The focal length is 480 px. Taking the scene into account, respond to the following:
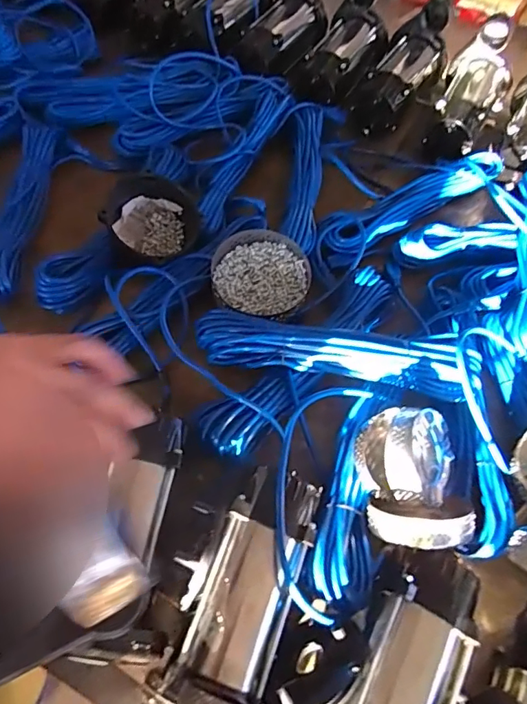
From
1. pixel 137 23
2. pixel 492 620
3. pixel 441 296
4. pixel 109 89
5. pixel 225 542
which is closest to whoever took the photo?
pixel 225 542

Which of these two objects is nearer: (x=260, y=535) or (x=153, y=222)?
(x=260, y=535)

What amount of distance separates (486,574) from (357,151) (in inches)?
28.83

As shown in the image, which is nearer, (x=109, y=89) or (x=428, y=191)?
(x=428, y=191)

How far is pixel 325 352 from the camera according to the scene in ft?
1.96

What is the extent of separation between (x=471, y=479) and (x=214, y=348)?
1.126 feet

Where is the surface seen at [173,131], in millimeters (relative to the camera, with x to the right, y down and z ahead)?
(-161, -393, 860)

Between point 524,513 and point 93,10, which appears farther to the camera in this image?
point 93,10

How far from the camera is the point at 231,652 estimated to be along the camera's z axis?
0.43 m

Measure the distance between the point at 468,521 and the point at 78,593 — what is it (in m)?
0.38

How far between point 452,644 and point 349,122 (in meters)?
0.85

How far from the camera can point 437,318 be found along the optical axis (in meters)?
0.66

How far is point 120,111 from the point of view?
33.98 inches

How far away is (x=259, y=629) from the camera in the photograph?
447 millimetres

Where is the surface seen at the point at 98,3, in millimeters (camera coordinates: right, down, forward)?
(-353, -743, 1030)

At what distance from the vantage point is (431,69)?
3.195ft

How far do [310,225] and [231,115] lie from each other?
321 millimetres

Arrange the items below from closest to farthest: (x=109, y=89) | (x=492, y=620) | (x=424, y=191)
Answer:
(x=492, y=620) → (x=424, y=191) → (x=109, y=89)

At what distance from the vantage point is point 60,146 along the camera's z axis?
84.3 centimetres

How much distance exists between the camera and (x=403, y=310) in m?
0.70

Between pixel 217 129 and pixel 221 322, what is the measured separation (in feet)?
1.42

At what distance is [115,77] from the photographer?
0.90 m

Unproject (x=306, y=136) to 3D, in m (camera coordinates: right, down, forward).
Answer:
(0.076, -0.382, 0.858)
